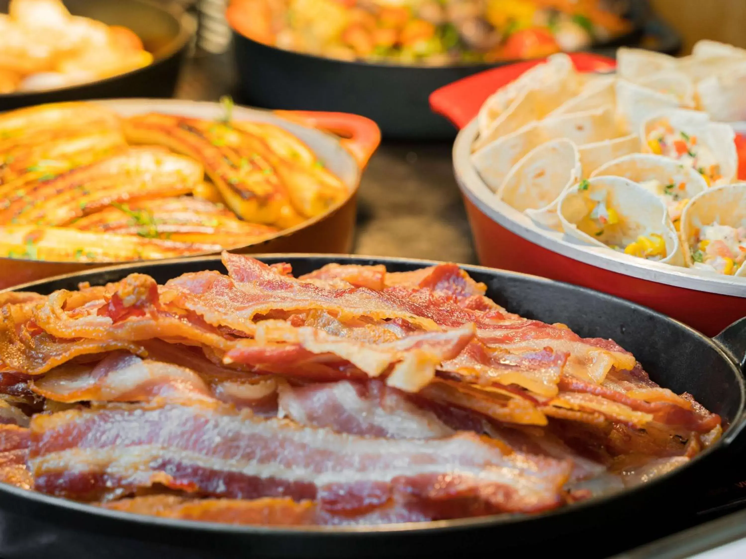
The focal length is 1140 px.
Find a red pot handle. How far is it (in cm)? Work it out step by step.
Pixel: (491, 80)
Edges: (431, 106), (612, 58)
Span in pixels = √((612 − 431)² + (106 − 58)²) = 187 px
True span ≈ 10.6 cm
Depth = focal length × true span ÷ span in pixels = 1140 × 10.6 ÷ 187 = 64.6 cm
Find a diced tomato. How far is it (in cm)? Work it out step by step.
Pixel: (530, 44)
Edges: (500, 49), (556, 41)
Span in pixels = √((556 − 500)² + (49 − 41)²) = 57 px
True span ≈ 4.0 cm
Depth = focal length × true span ÷ span in pixels = 1140 × 4.0 ÷ 57 = 80.0 cm
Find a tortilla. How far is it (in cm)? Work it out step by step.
Pixel: (538, 135)
Edges: (474, 166), (613, 112)
Span in pixels = √((613 − 474)² + (166 − 112)²) = 149 px
True span ≈ 7.5 cm
Depth = focal length × true span ÷ span in pixels = 1140 × 7.5 ÷ 149 = 57.4 cm
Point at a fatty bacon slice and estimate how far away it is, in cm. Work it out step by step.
Pixel: (278, 460)
Edges: (32, 446), (565, 479)
Span in pixels = √((565 − 32)² + (479 − 446)²) = 534 px
True span ≈ 18.5 cm
Depth = focal length × true span ÷ span in pixels = 1140 × 18.5 ÷ 534 = 39.5 cm
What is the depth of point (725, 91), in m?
0.60
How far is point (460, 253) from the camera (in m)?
0.64
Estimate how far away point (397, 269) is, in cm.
50.3
